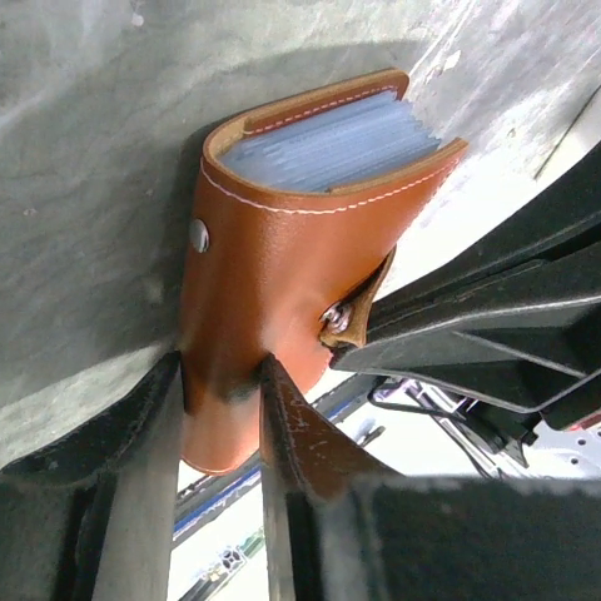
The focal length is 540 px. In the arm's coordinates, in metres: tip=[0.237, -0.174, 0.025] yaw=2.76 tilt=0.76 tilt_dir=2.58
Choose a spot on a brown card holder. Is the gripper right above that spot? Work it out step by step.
Brown card holder: pixel (291, 262)
Going straight down, the gripper lands at: (225, 367)
Gap right in the image: about 0.012 m
Gap up in the image: about 0.047 m
Image right, in the arm's axes = (cos(yaw), sin(yaw)) = (cos(2.76), sin(2.76)) = (-0.928, 0.372)
Image up, in the arm's axes = (-sin(yaw), cos(yaw)) = (-0.372, -0.928)
Move = gap right * image right + gap up * image up = 0.012 * (-0.928, 0.372) + 0.047 * (-0.372, -0.928) = (-0.029, -0.039) m
Target = tip + move = (0.237, -0.174) + (-0.029, -0.039) = (0.208, -0.213) m
Length of the move = sqrt((-0.029)^2 + (-0.039)^2) = 0.049 m
Lined up (within 0.02 m)? 0.049 >= 0.02, so no
